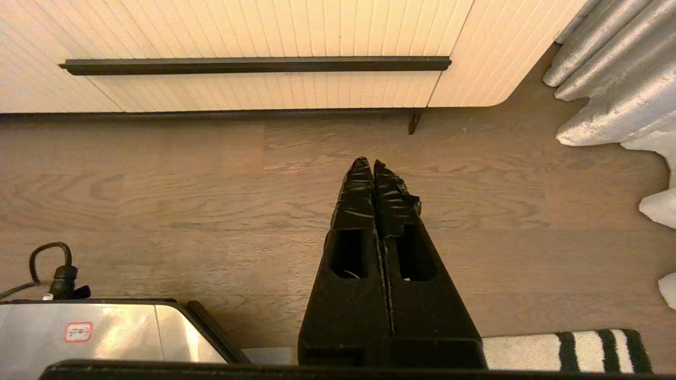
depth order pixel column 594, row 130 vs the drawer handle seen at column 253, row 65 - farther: pixel column 594, row 130
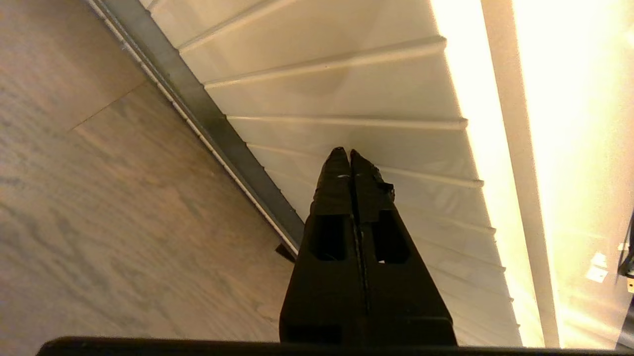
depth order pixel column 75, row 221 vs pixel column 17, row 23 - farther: pixel column 75, row 221
